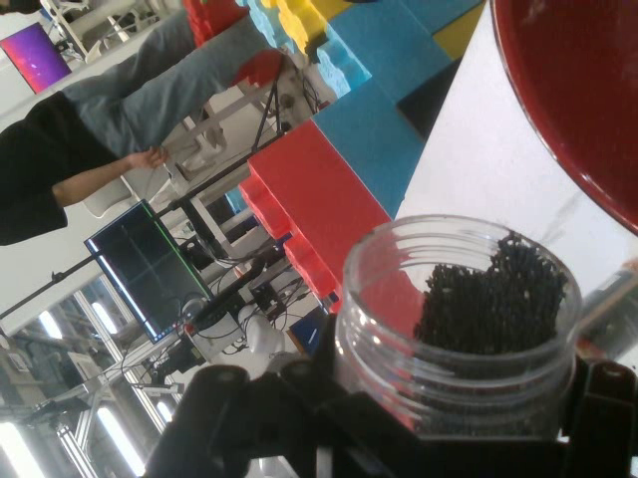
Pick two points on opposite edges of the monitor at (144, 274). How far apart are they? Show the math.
Physical size ~ 27.4 cm
Edge pixels: (119, 292), (179, 250)
Size in pixels = sqrt((179 - 119)**2 + (292 - 250)**2) = 73 px
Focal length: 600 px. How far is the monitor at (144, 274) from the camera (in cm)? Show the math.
Distance = focal length * physical size / size in pixels = 600 * 27.4 / 73 = 225.2 cm
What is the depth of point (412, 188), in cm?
58.2
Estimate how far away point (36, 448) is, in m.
2.773
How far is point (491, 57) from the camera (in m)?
0.349
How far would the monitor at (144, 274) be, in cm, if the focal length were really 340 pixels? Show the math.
Distance = focal length * physical size / size in pixels = 340 * 27.4 / 73 = 127.6 cm
